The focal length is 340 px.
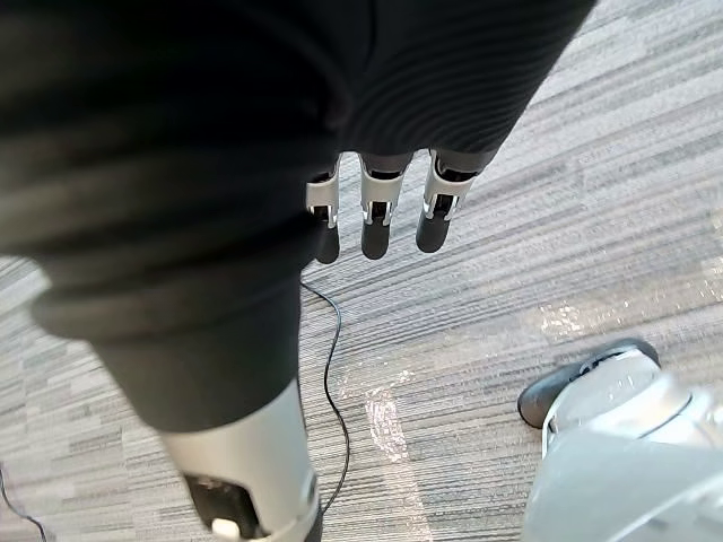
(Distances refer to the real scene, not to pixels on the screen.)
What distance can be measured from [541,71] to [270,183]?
2.57 inches

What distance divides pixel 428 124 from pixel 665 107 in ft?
2.103

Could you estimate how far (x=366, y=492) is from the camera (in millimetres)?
613

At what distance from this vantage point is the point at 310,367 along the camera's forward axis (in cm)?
67.2

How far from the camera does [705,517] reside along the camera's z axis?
0.166m

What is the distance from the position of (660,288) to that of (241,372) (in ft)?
2.009

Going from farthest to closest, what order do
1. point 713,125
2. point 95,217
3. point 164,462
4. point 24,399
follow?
1. point 24,399
2. point 164,462
3. point 713,125
4. point 95,217

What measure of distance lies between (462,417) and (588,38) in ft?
2.097

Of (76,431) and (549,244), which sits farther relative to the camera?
(76,431)

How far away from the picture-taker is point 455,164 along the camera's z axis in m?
0.118

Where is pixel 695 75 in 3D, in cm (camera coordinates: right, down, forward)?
(49.9, -30.6, 48.3)

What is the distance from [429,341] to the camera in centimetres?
58.8

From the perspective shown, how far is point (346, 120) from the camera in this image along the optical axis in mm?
64

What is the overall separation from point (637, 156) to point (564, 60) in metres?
0.194

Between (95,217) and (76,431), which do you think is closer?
(95,217)

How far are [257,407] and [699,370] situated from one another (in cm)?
62.6

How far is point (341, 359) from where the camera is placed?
0.648 m

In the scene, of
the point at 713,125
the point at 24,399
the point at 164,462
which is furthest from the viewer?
the point at 24,399

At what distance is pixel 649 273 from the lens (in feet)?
1.582

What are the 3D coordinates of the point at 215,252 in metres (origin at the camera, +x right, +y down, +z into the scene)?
(-0.020, -0.005, 0.050)

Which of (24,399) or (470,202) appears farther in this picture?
(24,399)

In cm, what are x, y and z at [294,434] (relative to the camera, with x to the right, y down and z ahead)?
(-1.2, 3.2, 7.3)

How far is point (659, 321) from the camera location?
0.473 metres
